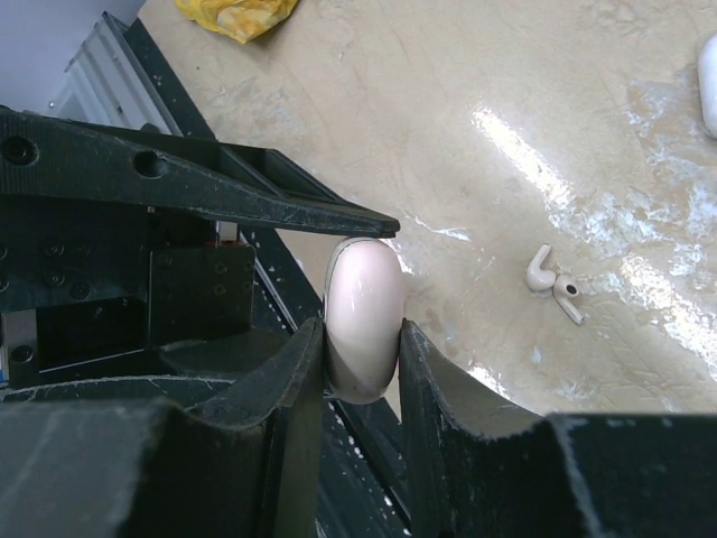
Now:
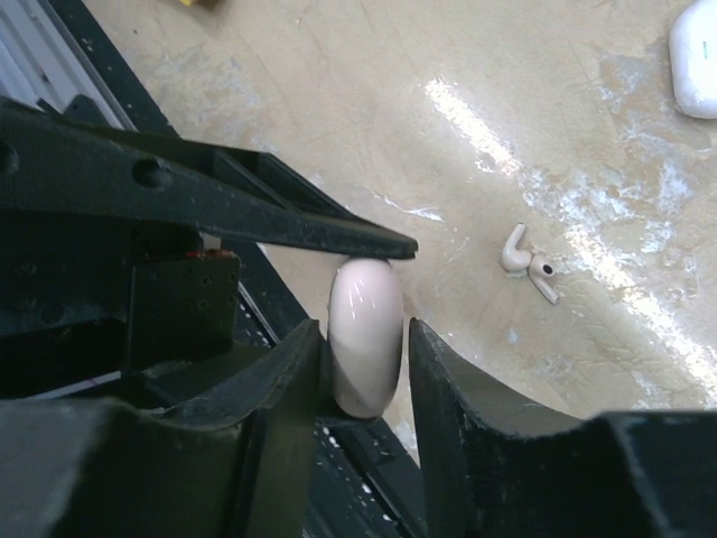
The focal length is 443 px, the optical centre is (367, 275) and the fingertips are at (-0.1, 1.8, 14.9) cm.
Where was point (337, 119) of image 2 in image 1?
[373, 144]
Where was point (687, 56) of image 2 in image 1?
[714, 80]
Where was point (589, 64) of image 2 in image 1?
[617, 90]
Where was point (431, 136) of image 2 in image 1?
[461, 159]
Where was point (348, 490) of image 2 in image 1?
[371, 501]
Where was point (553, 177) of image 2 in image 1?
[580, 199]
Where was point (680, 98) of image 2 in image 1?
[709, 121]
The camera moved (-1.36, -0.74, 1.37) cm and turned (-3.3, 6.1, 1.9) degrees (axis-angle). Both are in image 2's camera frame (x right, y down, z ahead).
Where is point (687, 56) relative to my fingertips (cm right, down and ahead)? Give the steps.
Same point in image 1: (714, 80)
Lens distortion: small
Corrected for the turn = (714, 80) rotated by (3.3, -6.1, -1.9) degrees = (645, 54)
Disparity in x = 645 - 687 = -42 px
Pixels from centre = 645 - 367 = 278 px
Depth = (focal length * move right - pixels from centre * move ahead) / disparity = (443 * (-1.36) - 278 * 1.37) / (-42) = (-602.48 - 380.86) / (-42) = -983.34 / (-42) = 23.4 cm
Right of the camera: about 17.2 cm
Down from the camera: about -11.8 cm
Offset = (right, down, depth) - fingertips = (17.2, -11.8, 23.4) - (-0.1, 1.8, 14.9) = (17.3, -13.6, 8.5) cm
If I closed now, would that point be between the fingertips? no
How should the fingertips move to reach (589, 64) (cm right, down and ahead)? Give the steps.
Same point in image 1: (617, 90)
Lens distortion: small
Corrected for the turn = (617, 90) rotated by (3.3, -6.1, -1.9) degrees = (557, 63)
Disparity in x = 557 - 589 = -32 px
Pixels from centre = 557 - 367 = 190 px
Depth = (focal length * move right - pixels from centre * move ahead) / disparity = (443 * (-1.36) - 190 * 1.37) / (-32) = (-602.48 - 260.3) / (-32) = -862.78 / (-32) = 27.0 cm
Right of the camera: about 13.8 cm
Down from the camera: about -13.0 cm
Offset = (right, down, depth) - fingertips = (13.8, -13.0, 27.0) - (-0.1, 1.8, 14.9) = (13.9, -14.8, 12.1) cm
If I closed now, would that point be between the fingertips? no
